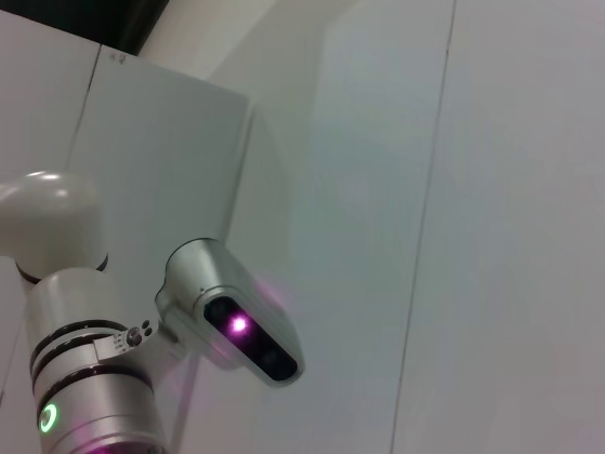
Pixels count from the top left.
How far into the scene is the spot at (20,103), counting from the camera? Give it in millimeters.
About 1327 mm
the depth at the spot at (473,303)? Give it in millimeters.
About 639 mm
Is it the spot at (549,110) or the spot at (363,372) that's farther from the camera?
The spot at (363,372)
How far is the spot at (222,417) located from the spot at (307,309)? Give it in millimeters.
About 316 mm
